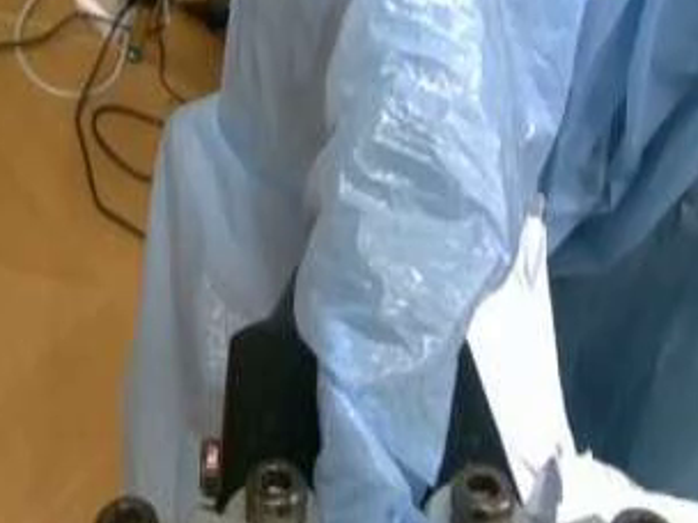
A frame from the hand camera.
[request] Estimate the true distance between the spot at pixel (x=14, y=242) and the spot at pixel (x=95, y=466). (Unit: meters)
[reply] 0.277 meters.
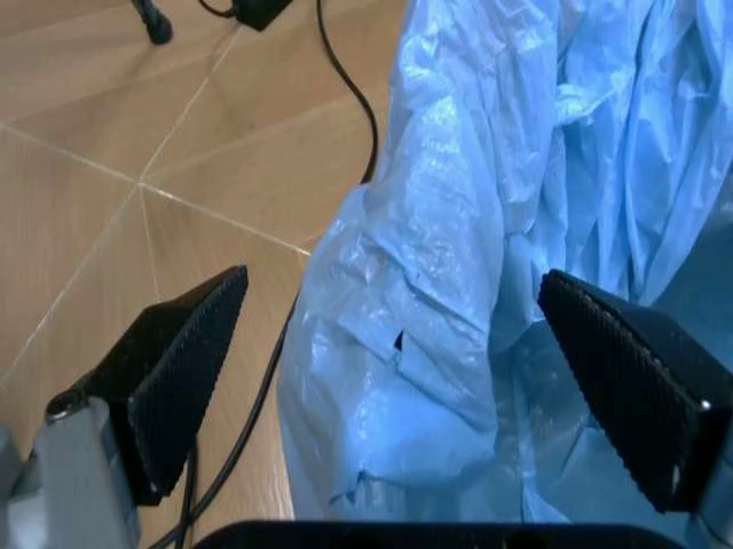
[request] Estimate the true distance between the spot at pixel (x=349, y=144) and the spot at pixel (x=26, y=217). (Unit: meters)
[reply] 0.339 meters.
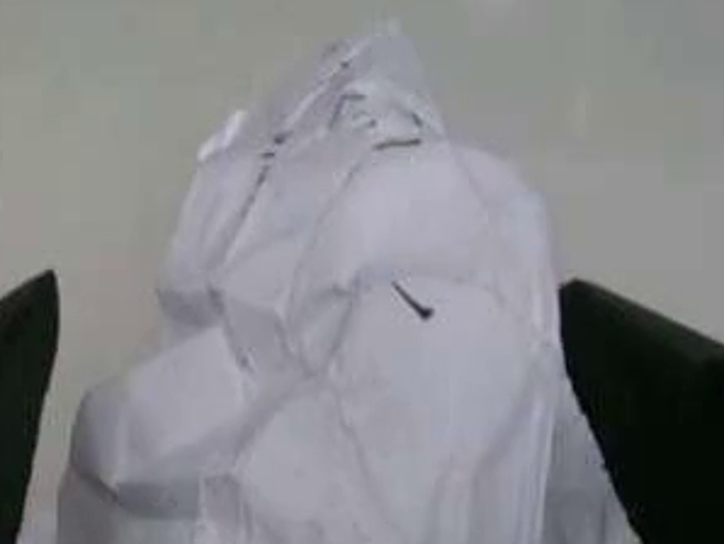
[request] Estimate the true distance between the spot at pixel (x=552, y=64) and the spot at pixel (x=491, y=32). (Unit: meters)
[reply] 0.021 meters.
